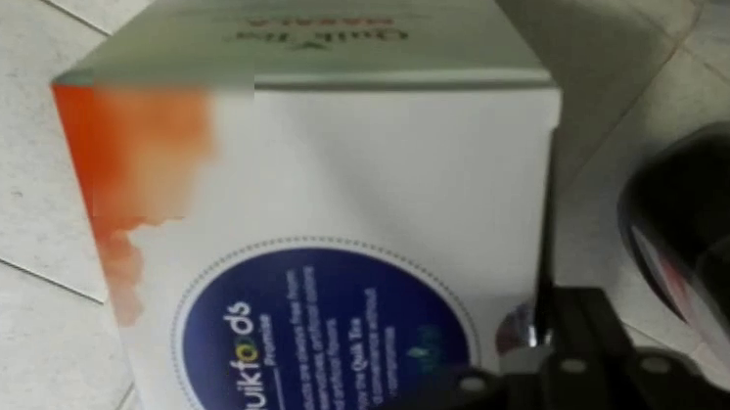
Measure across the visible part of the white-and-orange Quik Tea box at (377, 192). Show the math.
Actual span ≈ 9.2 cm
Edge pixels: (103, 271), (548, 144)
Apparent span = sqrt((548 - 103)^2 + (271 - 144)^2) = 463 px
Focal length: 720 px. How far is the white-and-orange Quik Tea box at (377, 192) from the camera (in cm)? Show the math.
Distance from the camera = focal length * actual span / apparent span = 720 * 9.2 / 463 = 14.3 cm
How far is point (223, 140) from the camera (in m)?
0.129
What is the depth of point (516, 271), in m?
0.149
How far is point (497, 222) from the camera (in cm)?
14.2
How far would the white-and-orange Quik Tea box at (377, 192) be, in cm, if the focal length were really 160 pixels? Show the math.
Distance from the camera = focal length * actual span / apparent span = 160 * 9.2 / 463 = 3.2 cm
